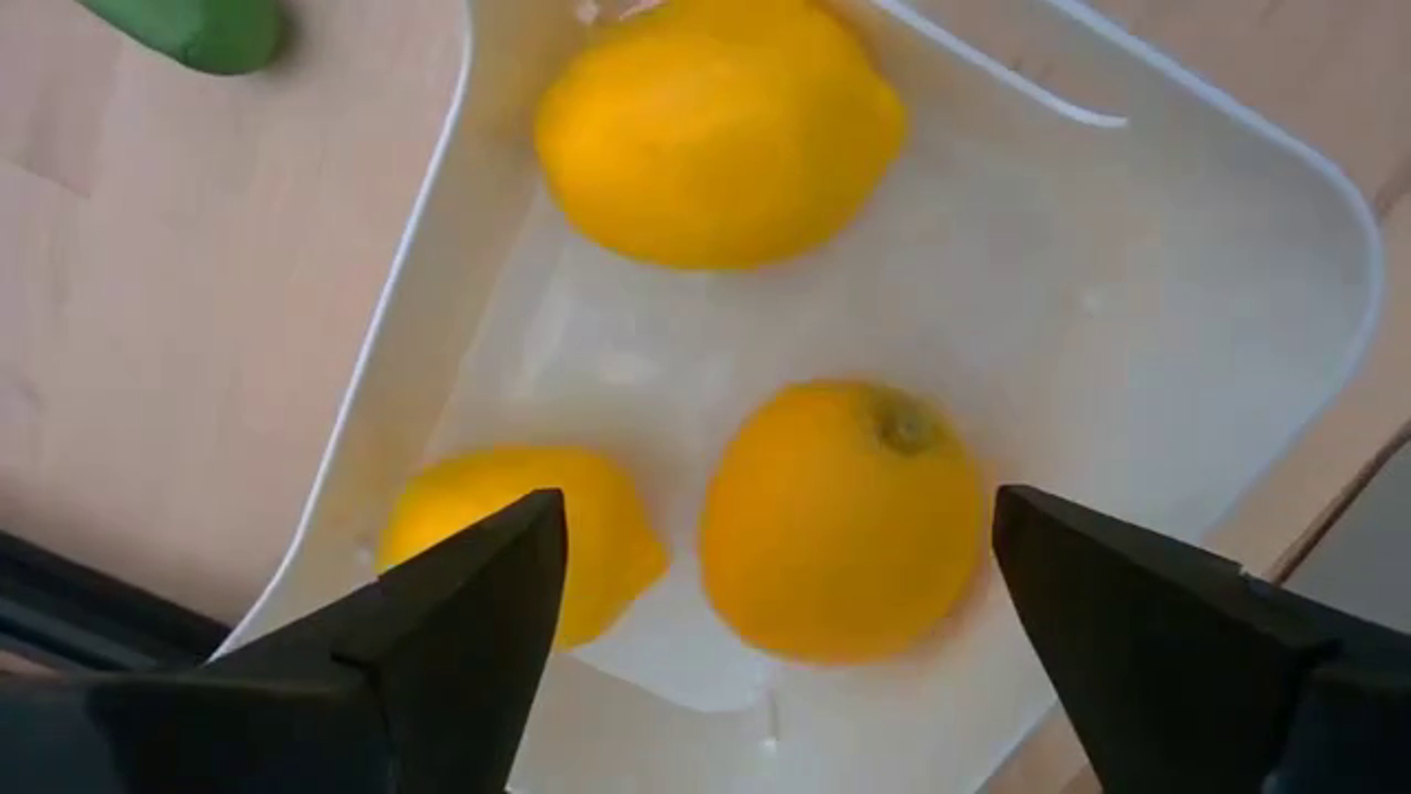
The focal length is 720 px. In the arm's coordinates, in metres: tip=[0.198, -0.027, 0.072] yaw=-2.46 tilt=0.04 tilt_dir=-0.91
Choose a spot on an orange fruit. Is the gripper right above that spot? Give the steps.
Orange fruit: at (845, 499)
Going straight down, the gripper lands at: (756, 410)
Gap right in the picture ≈ 0.018 m
Gap up in the picture ≈ -0.013 m
Picture right, in the arm's axes = (cos(yaw), sin(yaw)) = (cos(-2.46), sin(-2.46)) = (-0.777, -0.630)
Picture up, in the arm's axes = (-sin(yaw), cos(yaw)) = (0.630, -0.777)
Move = gap right × picture right + gap up × picture up = 0.018 × (-0.777, -0.630) + (-0.013) × (0.630, -0.777) = (-0.022, -0.001) m
New position = tip + move = (0.198, -0.027) + (-0.022, -0.001) = (0.176, -0.028) m
Distance to move = √((-0.022)² + (-0.001)²) = 0.022 m
Lined up (within 0.02 m)? 0.022 ≥ 0.02, so no
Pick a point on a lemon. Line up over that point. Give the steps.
Lemon: at (472, 484)
Going straight down, the gripper lands at: (756, 410)
Gap right in the picture ≈ -0.061 m
Gap up in the picture ≈ -0.011 m
Picture right, in the arm's axes = (cos(yaw), sin(yaw)) = (cos(-2.46), sin(-2.46)) = (-0.777, -0.630)
Picture up, in the arm's axes = (-sin(yaw), cos(yaw)) = (0.630, -0.777)
Move = gap right × picture right + gap up × picture up = -0.061 × (-0.777, -0.630) + (-0.011) × (0.630, -0.777) = (0.040, 0.047) m
New position = tip + move = (0.198, -0.027) + (0.040, 0.047) = (0.238, 0.020) m
Distance to move = √(0.040² + 0.047²) = 0.062 m
Lined up before the move (within 0.02 m)? 0.062 ≥ 0.02, so no
